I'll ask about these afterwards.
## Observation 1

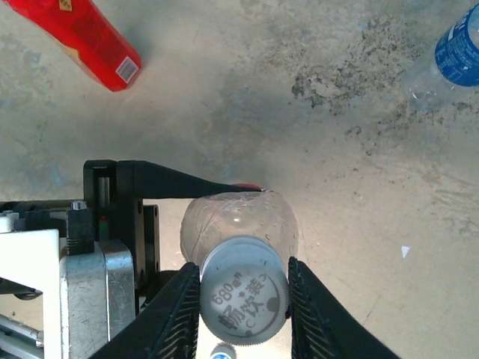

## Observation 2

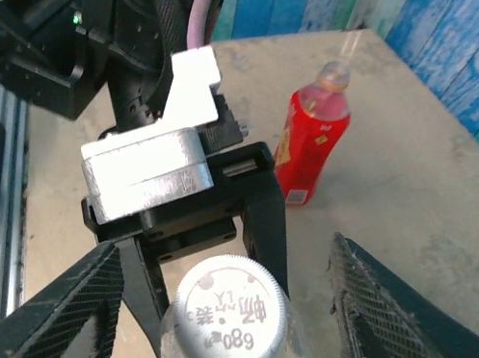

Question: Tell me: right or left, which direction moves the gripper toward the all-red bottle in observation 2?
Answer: right

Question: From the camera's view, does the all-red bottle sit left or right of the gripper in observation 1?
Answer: left

